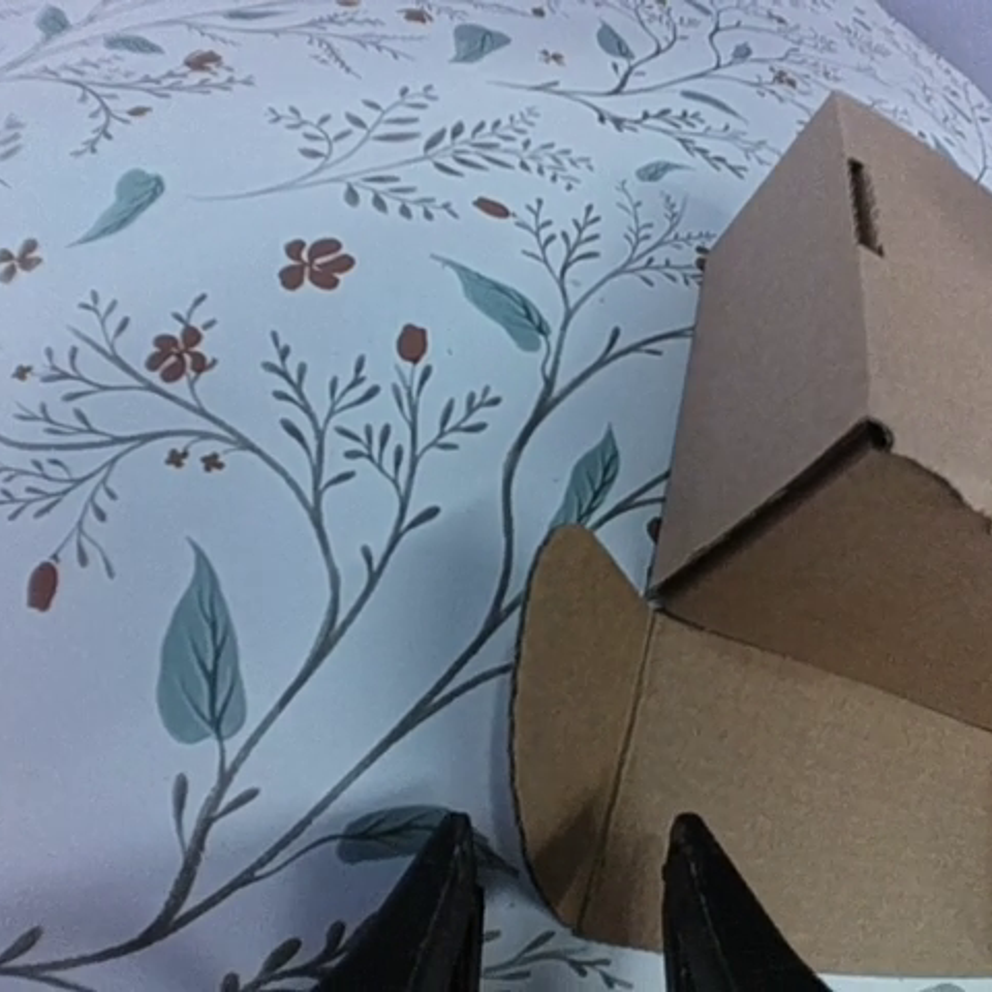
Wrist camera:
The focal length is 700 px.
Prompt: how much sideways and how much vertical for the gripper to target the flowered table cloth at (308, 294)
Answer in millimeters. A rough figure will do. Use signs: + is left and down.
Response: (+54, -66)

Prompt: Looking down the gripper's axis, how far ahead of the tips is the cardboard at (937, 548), in millimeters? A rough figure will do.
Response: 16

Prompt: What's the forward offset of the flowered table cloth from the fingertips along the tool axis, in millimeters? A rough figure will do.
Response: 76

Prompt: how do i move the hand so it points straight at the cardboard at (937, 548), left/right and up/down
Answer in millimeters. A rough figure will do. Positive means left and down.
Response: (-51, -41)

